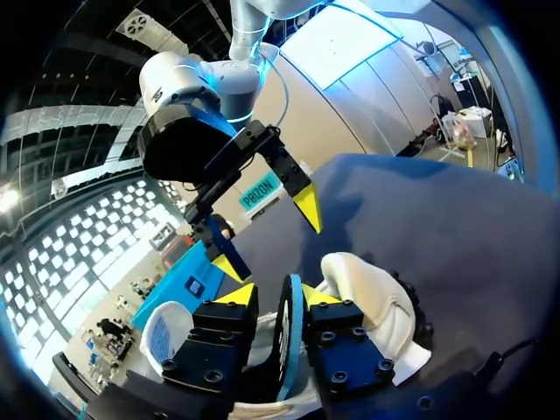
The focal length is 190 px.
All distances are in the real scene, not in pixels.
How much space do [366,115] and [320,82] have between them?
2.148ft

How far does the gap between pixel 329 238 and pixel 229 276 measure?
0.37 meters

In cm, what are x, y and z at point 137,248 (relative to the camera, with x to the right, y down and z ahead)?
(-465.8, 111.3, 475.4)

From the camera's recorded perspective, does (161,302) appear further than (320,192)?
No

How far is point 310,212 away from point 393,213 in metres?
0.20

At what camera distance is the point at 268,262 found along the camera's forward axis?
1.473 ft

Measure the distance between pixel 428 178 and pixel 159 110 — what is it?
1.245 ft

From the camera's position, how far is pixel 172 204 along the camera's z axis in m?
5.77

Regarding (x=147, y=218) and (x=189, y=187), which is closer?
(x=189, y=187)

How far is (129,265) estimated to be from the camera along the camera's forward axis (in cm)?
432.8

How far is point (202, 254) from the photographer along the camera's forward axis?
0.58m

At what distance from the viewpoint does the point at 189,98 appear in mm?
161

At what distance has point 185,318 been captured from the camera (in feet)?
0.38

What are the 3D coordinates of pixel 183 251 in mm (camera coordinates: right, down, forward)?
(-1905, 743, 3304)

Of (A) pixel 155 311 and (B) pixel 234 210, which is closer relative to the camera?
(A) pixel 155 311

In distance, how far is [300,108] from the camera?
1.75 meters

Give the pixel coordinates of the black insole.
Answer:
[289,336]

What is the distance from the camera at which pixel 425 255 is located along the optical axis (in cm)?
15.8
